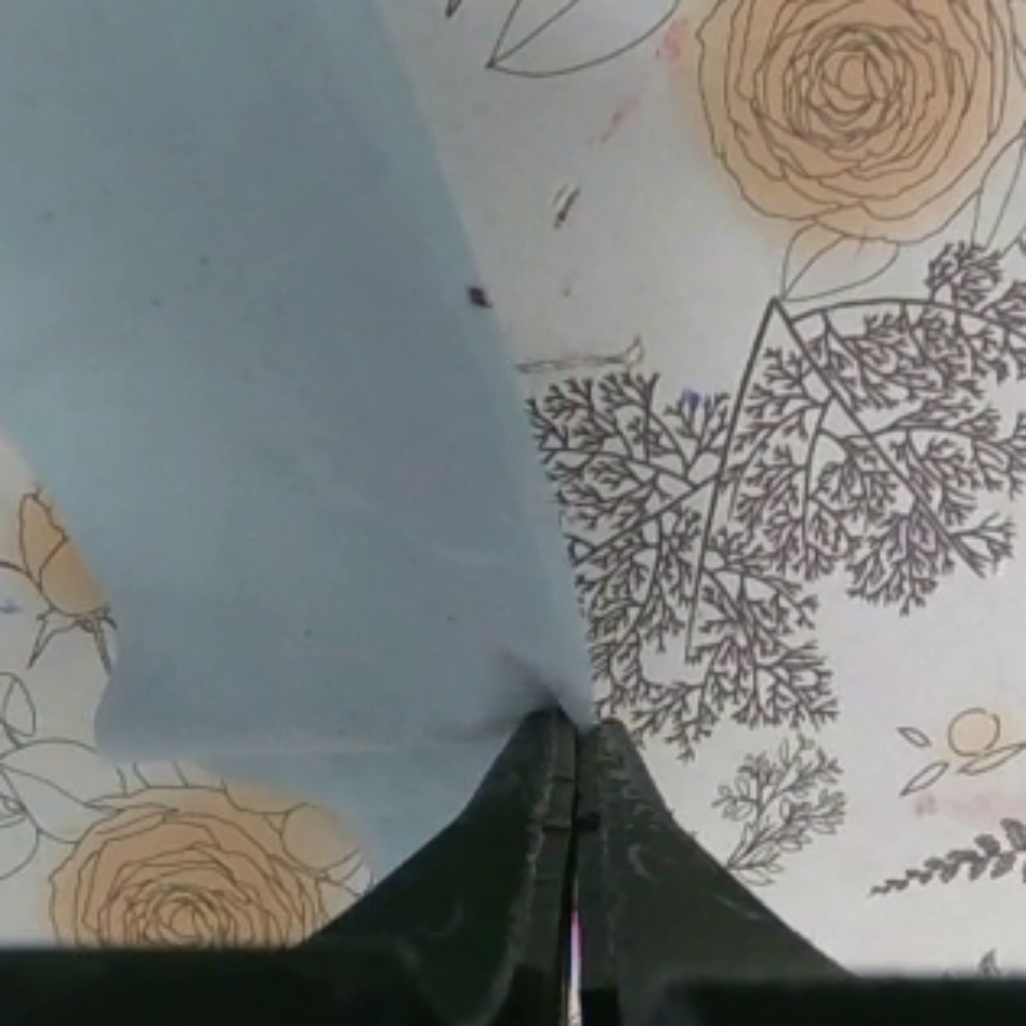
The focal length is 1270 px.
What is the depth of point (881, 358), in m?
0.17
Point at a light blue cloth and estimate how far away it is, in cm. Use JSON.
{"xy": [112, 95], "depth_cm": 14.8}
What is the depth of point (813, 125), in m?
0.16
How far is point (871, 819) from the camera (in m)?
0.18
